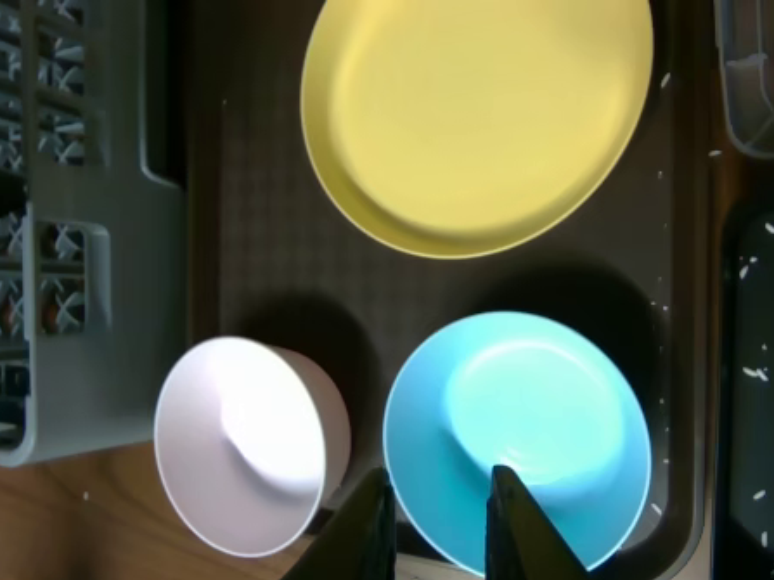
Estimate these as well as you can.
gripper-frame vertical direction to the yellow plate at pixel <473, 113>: up
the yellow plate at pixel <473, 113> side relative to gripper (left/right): right
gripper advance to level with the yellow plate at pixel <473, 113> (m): 0.24
